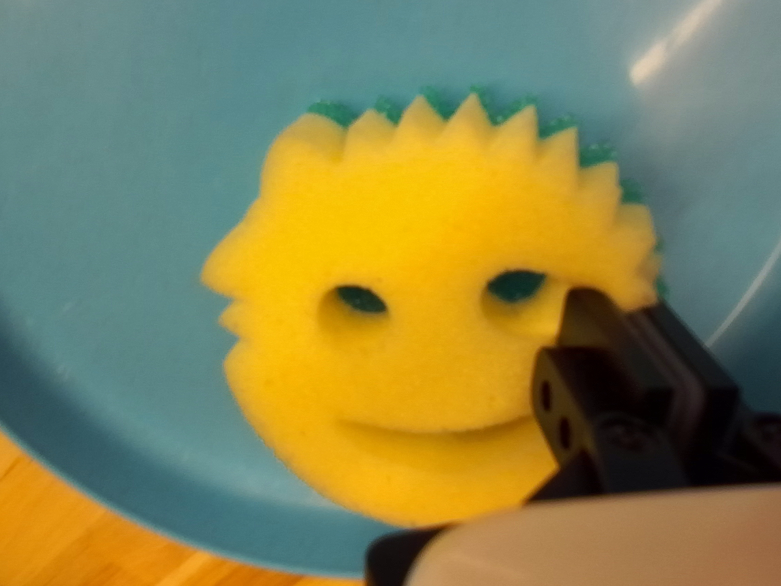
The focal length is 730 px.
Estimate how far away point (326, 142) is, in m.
0.146
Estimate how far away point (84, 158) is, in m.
0.189
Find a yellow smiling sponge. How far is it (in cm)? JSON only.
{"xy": [432, 359], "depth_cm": 16.1}
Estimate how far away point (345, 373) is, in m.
0.166
